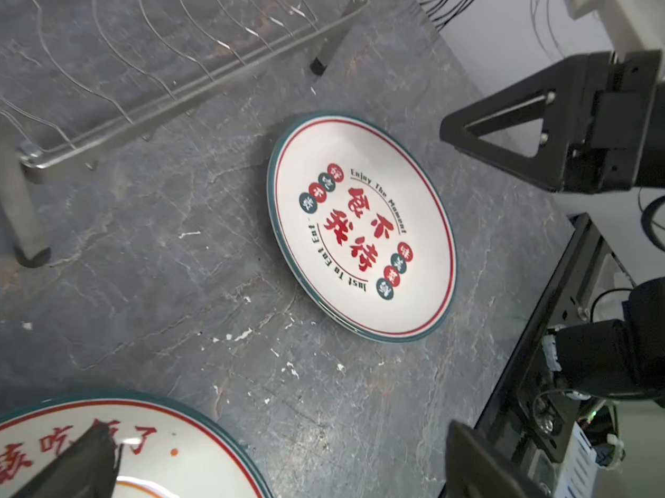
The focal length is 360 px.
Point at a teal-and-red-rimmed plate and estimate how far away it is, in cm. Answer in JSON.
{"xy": [361, 223], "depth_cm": 32.2}
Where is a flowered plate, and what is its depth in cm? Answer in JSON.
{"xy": [191, 496], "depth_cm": 18.3}
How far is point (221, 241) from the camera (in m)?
0.254
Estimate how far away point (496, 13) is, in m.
0.552
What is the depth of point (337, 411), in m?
0.248
